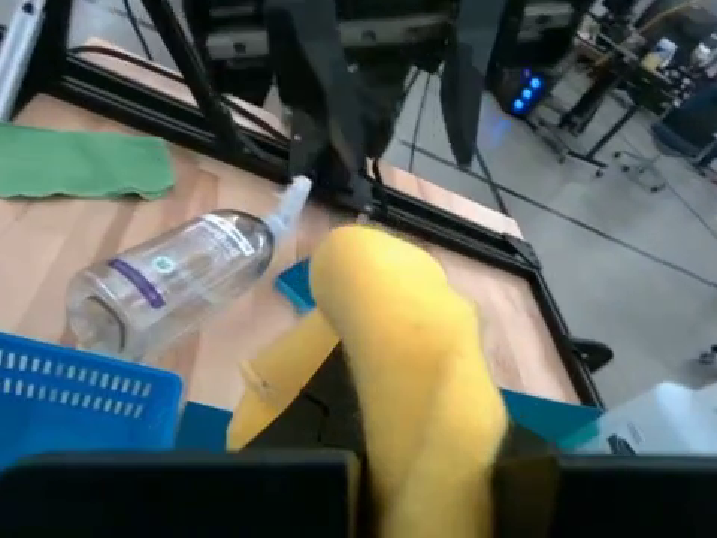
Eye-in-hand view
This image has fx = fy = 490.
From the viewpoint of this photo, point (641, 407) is 43.6 centimeters away.
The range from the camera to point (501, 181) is 371.3 centimeters.
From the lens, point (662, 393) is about 42.8 centimeters away.
